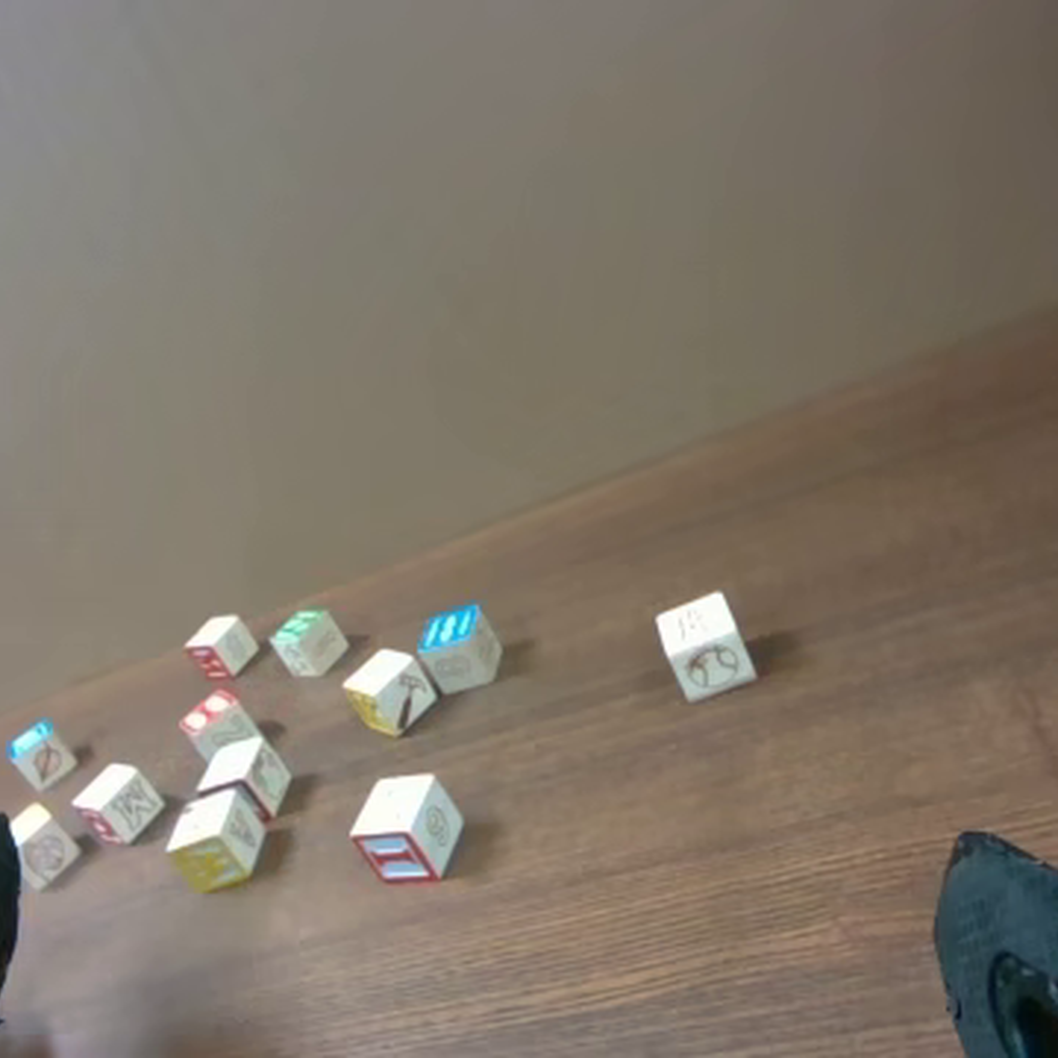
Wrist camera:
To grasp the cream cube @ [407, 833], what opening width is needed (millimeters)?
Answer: Somewhere near 40 mm.
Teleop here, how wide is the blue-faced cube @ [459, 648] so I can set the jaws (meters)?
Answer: About 0.035 m, judging by the image.
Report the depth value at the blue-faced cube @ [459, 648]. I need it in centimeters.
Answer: Estimated at 47.4 cm.
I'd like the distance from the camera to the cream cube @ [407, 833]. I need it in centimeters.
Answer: Depth: 36.5 cm.
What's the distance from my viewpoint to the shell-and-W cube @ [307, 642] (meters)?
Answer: The shell-and-W cube @ [307, 642] sits about 0.569 m away.
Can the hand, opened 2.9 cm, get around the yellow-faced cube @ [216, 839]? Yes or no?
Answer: No.
